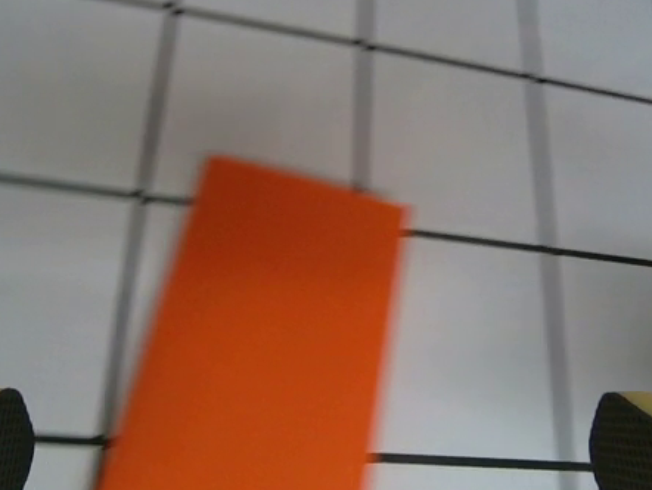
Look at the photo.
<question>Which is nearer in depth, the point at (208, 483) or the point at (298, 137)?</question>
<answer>The nearer one is the point at (208, 483).</answer>
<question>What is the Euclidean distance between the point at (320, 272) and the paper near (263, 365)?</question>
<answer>The distance is about 48mm.</answer>
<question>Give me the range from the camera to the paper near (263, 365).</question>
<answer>That's 244mm.</answer>
